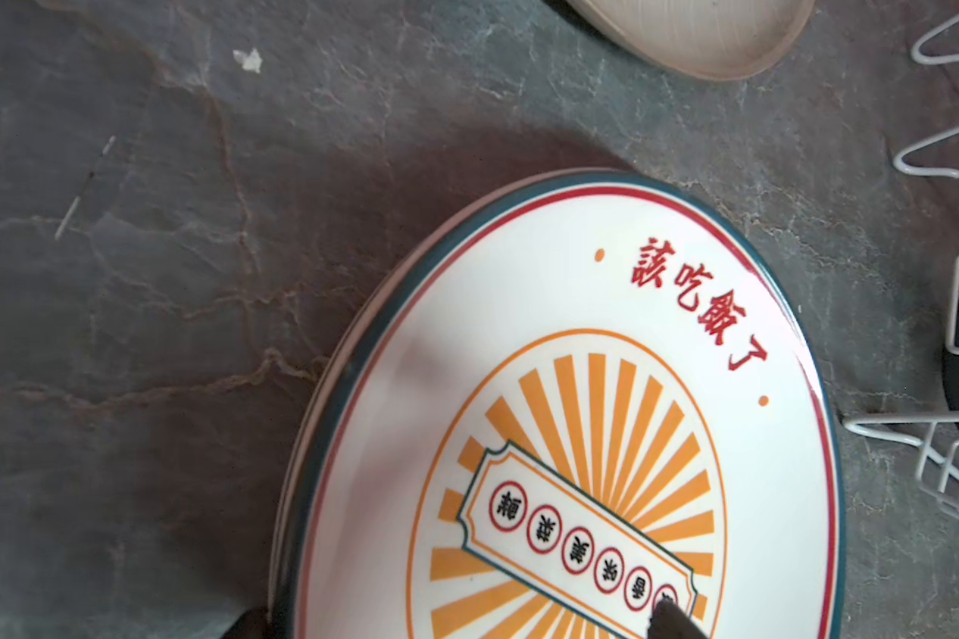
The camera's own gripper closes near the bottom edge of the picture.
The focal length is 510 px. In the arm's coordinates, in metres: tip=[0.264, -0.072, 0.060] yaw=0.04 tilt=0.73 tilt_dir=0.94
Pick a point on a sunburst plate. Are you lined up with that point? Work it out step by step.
Sunburst plate: at (566, 490)
Going straight down, the gripper lands at: (400, 578)
Offset right in the picture ≈ 0.057 m
Offset up in the picture ≈ 0.013 m
Picture right, in the arm's axes = (cos(yaw), sin(yaw)) = (cos(0.04), sin(0.04)) = (0.999, 0.040)
Picture up, in the arm's axes = (-sin(yaw), cos(yaw)) = (-0.040, 0.999)
Move = offset right × picture right + offset up × picture up = 0.057 × (0.999, 0.040) + 0.013 × (-0.040, 0.999) = (0.056, 0.015) m
Target = tip + move = (0.264, -0.072) + (0.056, 0.015) = (0.320, -0.057) m
Length of the move = √(0.056² + 0.015²) = 0.058 m
Lined up (within 0.02 m)? 0.058 ≥ 0.02, so no
